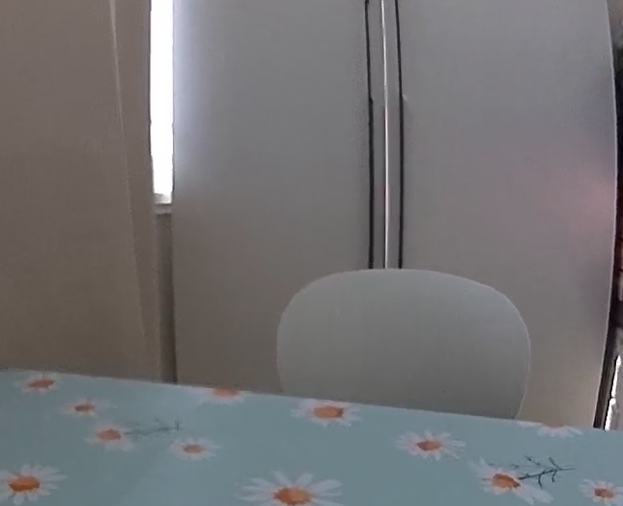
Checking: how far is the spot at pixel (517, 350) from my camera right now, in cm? 84.1 cm.
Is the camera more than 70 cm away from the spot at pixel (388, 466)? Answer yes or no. No.
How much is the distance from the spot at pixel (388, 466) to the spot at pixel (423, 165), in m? 0.901 m.
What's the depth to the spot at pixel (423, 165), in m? 1.215 m.
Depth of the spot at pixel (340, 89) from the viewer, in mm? 1250 mm.
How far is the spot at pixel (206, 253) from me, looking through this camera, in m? 1.360 m.
